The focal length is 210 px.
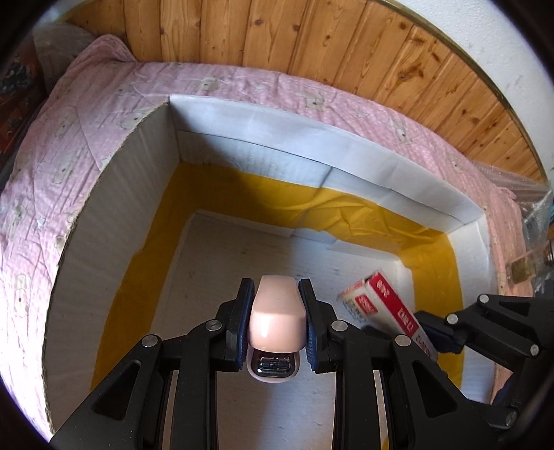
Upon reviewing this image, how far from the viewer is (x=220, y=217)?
184 mm

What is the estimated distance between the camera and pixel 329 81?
1.105 ft

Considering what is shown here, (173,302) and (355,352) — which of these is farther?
(173,302)

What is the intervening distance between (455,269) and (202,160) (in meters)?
0.204

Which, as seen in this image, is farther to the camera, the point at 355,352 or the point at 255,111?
the point at 255,111

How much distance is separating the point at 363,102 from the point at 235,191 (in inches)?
13.43

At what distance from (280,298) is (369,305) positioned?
48 millimetres

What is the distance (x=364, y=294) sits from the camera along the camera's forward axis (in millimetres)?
99

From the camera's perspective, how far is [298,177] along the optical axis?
0.398 ft

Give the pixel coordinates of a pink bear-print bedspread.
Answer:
[86,138]

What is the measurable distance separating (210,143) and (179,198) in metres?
0.055

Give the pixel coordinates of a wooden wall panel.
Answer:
[311, 45]

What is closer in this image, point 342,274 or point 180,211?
point 180,211

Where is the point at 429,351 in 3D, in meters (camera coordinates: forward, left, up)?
(0.080, -0.085, -0.067)

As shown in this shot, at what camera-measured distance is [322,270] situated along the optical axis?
18.8cm

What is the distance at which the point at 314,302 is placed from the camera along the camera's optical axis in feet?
0.310

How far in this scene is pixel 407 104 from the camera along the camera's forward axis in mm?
332

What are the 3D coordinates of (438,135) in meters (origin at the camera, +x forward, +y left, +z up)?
(0.367, -0.400, 0.227)

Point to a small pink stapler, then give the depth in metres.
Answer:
(277,318), 0.078 metres

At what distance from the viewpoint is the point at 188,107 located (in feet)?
0.291

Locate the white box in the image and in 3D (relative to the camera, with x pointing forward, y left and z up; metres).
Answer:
(311, 138), at (0.095, -0.018, 0.043)

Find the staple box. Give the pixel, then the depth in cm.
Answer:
(384, 305), 8.9 cm
